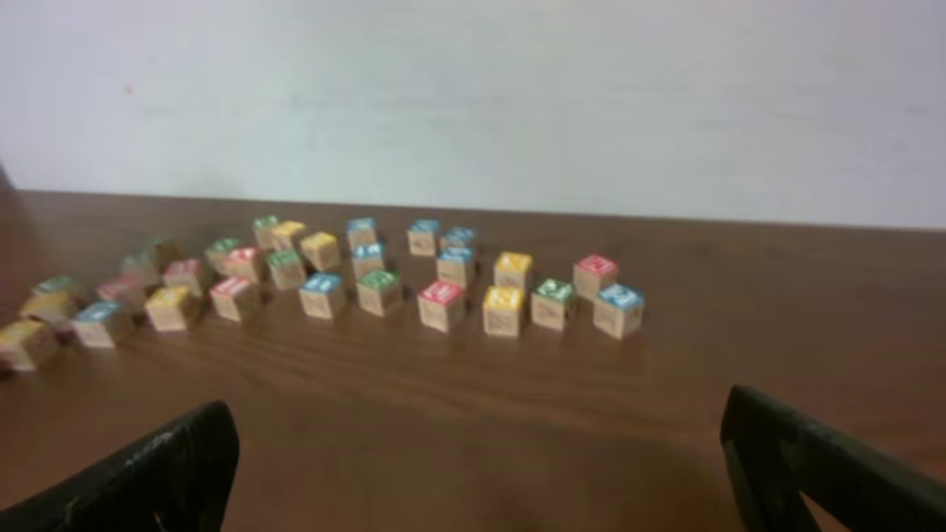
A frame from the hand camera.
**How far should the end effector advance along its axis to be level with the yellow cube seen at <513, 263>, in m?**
0.346m

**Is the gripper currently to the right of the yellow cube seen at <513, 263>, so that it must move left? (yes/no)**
No

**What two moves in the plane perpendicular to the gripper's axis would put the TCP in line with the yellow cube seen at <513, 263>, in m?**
0.041m right / 0.119m down

